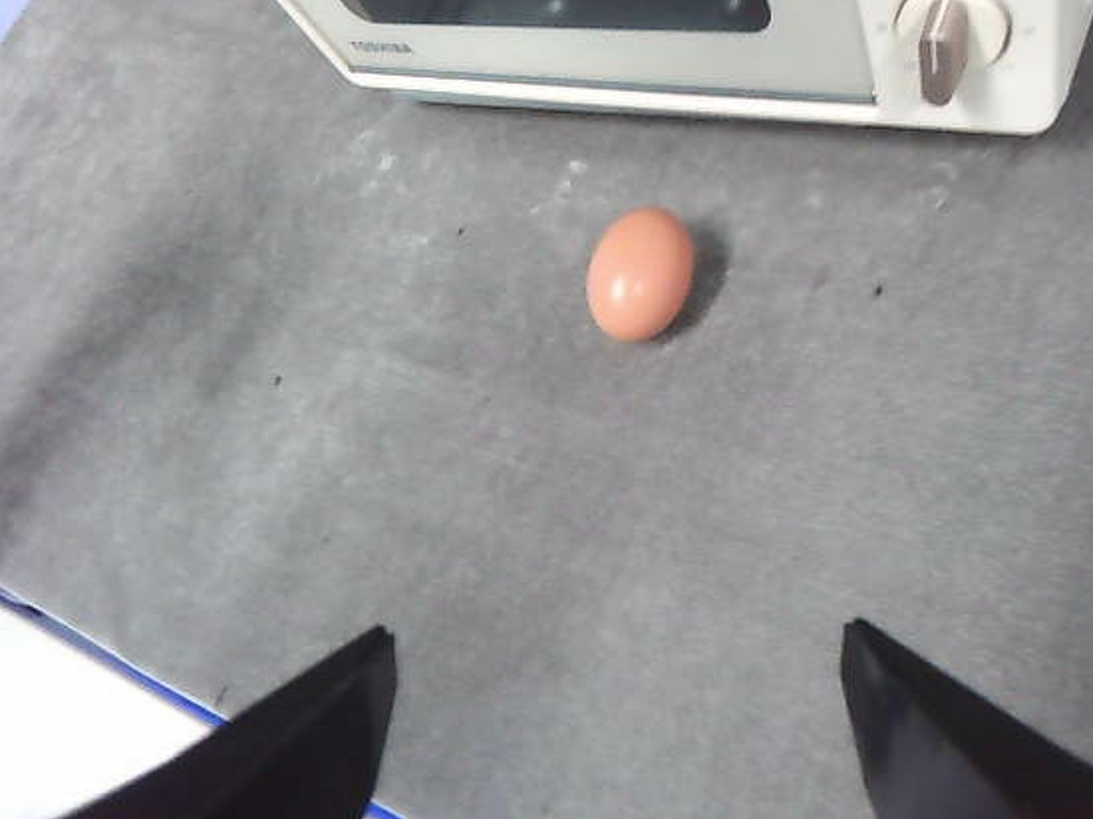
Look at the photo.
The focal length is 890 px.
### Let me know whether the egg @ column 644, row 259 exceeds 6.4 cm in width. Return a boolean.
False

